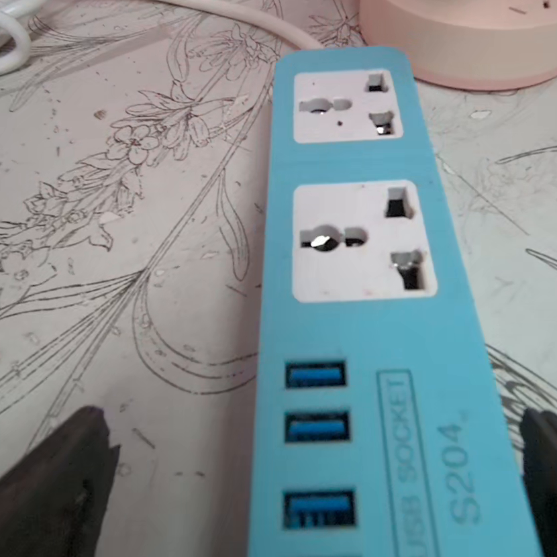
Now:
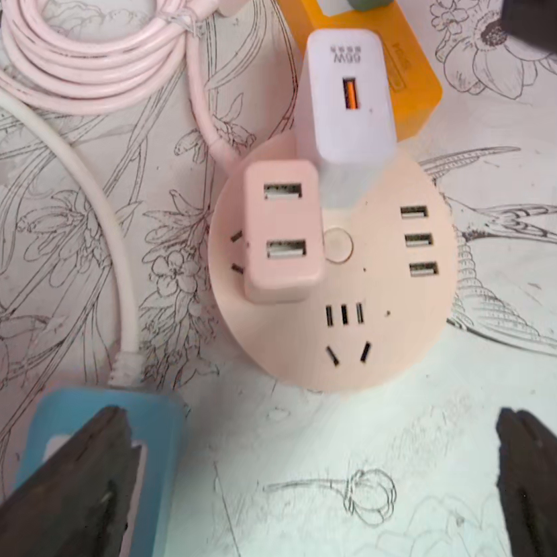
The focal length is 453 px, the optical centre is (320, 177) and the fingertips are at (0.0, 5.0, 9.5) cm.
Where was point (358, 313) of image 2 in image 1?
out of view
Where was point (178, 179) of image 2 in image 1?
[313, 9]
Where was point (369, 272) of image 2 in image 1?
out of view
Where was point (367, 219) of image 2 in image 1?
out of view
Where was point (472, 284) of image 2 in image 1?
out of view
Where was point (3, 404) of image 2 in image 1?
[211, 154]
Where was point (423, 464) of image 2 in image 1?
out of view
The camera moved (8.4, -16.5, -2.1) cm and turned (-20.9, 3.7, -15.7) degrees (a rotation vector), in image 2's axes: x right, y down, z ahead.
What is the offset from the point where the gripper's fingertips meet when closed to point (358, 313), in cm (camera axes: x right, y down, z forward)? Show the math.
In image 1: out of view, so can't triangulate
Depth by eye ≈ 18.3 cm
Right of the camera ≈ 1.6 cm
Down from the camera ≈ 5.1 cm
Offset = (right, down, depth) − fingertips = (1.6, 5.1, 18.3) − (0.0, 5.0, 9.5) = (1.6, 0.1, 8.8) cm
Between the fingers? no
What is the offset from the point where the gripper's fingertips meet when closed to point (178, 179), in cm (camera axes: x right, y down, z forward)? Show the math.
In image 1: (313, 9)
Lens distortion: small
Without the rotation = (313, 9) rotated by (20.9, -3.7, 15.7) degrees = (362, -216)
Shift in y = -216 − 179 = -395 px
Pixels from centre = -216 − 177 = -393 px
Depth = (focal length × move down − pixels from centre × move ahead) ÷ shift = (453 × (-16.5) − (-393) × (-2.1)) ÷ (-395) = (-7474.5 − 825.3) ÷ (-395) = -8299.8 ÷ (-395) = 21.0 cm
Right of the camera = (x − centre x) × depth ÷ focal length = (178 − 320) × 21.0 ÷ 453 = -6.6 cm
Down from the camera = (y − centre y) × depth ÷ focal length = (179 − 177) × 21.0 ÷ 453 = 0.1 cm
Offset = (right, down, depth) − fingertips = (-6.6, 0.1, 21.0) − (0.0, 5.0, 9.5) = (-6.6, -4.9, 11.5) cm
Between the fingers? no
